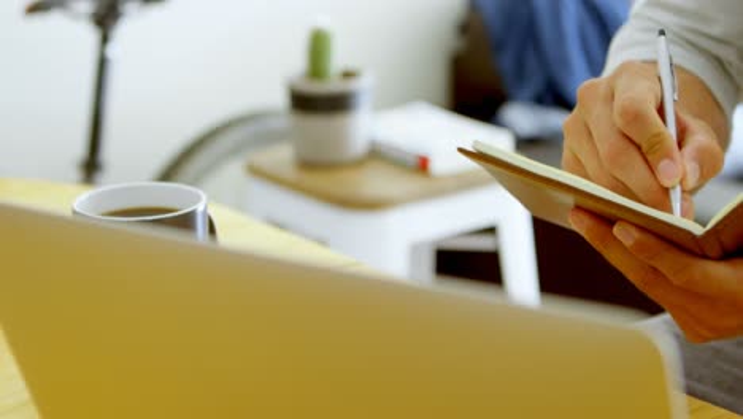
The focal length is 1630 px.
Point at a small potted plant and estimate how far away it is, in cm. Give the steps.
Position in the image: (329, 107)
Opposite edges: (319, 26), (335, 164)
Apparent size = sqrt((335 - 319)**2 + (164 - 26)**2) = 139 px
Real size ~ 15.5 cm
Depth = focal length * real size / apparent size = 1630 * 15.5 / 139 = 181.8 cm
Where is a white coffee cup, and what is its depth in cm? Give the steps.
Position in the image: (150, 207)
Opposite edges: (76, 199), (208, 213)
Apparent size = sqrt((208 - 76)**2 + (213 - 199)**2) = 133 px
Real size ~ 8.6 cm
Depth = focal length * real size / apparent size = 1630 * 8.6 / 133 = 105.4 cm
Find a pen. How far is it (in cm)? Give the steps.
Position in the image: (669, 105)
Opposite edges: (662, 29), (678, 215)
Apparent size = sqrt((678 - 662)**2 + (215 - 29)**2) = 187 px
Real size ~ 13.5 cm
Depth = focal length * real size / apparent size = 1630 * 13.5 / 187 = 117.7 cm
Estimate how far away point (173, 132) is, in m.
2.24
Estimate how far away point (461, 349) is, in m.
0.79
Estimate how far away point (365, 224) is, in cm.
176.1
